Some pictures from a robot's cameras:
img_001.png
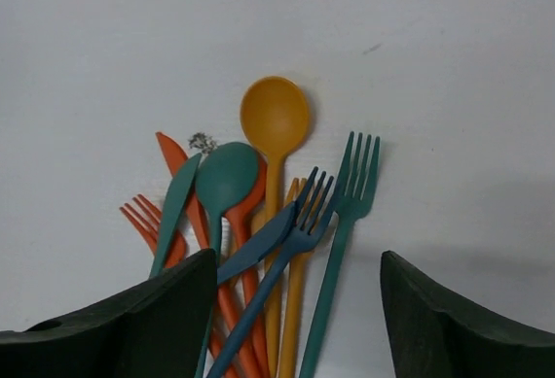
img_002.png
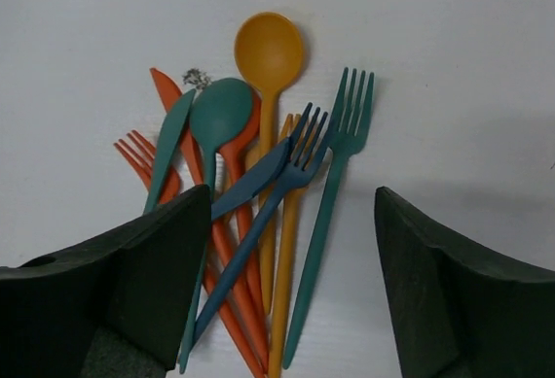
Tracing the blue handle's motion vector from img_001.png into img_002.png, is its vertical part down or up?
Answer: up
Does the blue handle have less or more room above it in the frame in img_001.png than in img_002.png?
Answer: more
